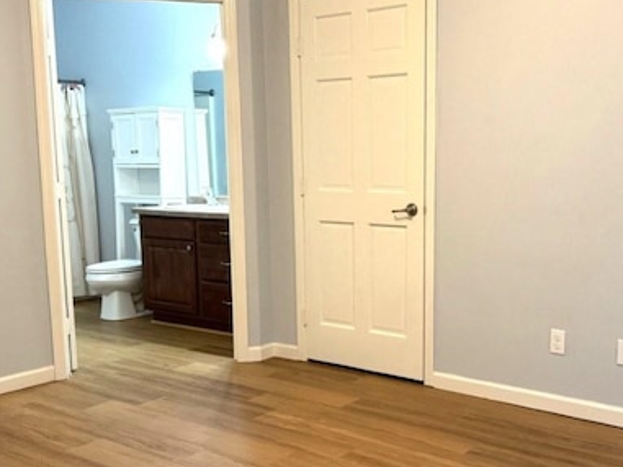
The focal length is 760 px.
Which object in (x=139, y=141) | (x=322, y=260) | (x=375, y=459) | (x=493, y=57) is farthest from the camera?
(x=139, y=141)

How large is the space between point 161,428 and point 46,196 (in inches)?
57.5

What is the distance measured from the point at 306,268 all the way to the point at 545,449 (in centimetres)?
187

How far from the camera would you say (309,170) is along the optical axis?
4.43 metres

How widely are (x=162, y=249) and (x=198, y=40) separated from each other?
1837 millimetres

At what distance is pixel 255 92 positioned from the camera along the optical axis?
451 centimetres

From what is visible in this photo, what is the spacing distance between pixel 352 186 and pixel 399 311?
2.43 ft

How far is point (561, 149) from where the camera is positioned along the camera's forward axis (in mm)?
3418

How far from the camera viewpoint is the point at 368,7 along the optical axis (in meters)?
4.03

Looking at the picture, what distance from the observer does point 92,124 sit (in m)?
6.77

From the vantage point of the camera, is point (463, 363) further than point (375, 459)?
Yes

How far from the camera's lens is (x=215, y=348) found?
16.2 feet

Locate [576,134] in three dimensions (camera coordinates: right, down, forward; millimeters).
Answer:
(1195, -446, 3369)

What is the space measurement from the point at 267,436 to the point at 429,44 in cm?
206

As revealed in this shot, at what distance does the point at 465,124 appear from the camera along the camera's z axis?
147 inches

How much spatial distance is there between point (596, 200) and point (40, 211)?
2.84m

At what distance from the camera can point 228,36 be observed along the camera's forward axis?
14.5 feet

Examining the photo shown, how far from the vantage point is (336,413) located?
11.9ft

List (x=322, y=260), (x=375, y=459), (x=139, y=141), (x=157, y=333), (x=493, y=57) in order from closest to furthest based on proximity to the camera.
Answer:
(x=375, y=459) < (x=493, y=57) < (x=322, y=260) < (x=157, y=333) < (x=139, y=141)

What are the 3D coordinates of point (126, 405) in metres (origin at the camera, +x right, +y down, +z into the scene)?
(-0.92, 0.87, 3.84)

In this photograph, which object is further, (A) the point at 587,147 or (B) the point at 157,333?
(B) the point at 157,333

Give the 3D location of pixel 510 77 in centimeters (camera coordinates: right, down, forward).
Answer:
(94, -73, 355)

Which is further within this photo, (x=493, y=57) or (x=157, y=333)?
(x=157, y=333)
